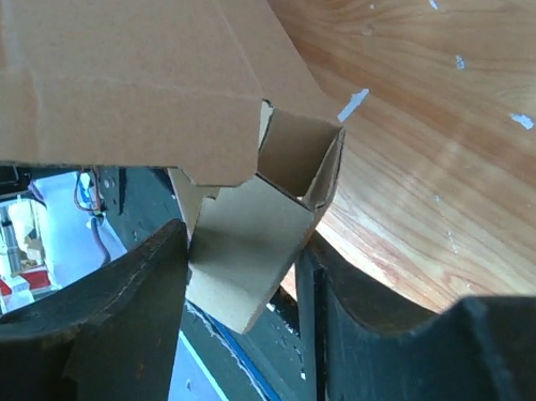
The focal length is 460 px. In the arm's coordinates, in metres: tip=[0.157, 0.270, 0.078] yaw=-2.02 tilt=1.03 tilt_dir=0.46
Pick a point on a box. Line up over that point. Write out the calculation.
Box: at (28, 43)
Going straight down, the gripper lands at: (372, 188)
Offset right in the picture ≈ 0.022 m (as if seen from straight overhead; perspective puts the point's pixel left of the landing spot)
Offset up in the picture ≈ 0.061 m
Picture right, in the arm's axes = (cos(yaw), sin(yaw)) = (cos(-2.02), sin(-2.02)) = (-0.434, -0.901)
Picture up, in the arm's axes = (-sin(yaw), cos(yaw)) = (0.901, -0.434)
Move = offset right · picture right + offset up · picture up = 0.022 · (-0.434, -0.901) + 0.061 · (0.901, -0.434) = (0.045, -0.046) m
New position = tip + move = (0.157, 0.270) + (0.045, -0.046) = (0.202, 0.224) m
Length of the move = √(0.045² + (-0.046)²) = 0.064 m
Already lined up (within 0.02 m)? 0.064 ≥ 0.02, so no
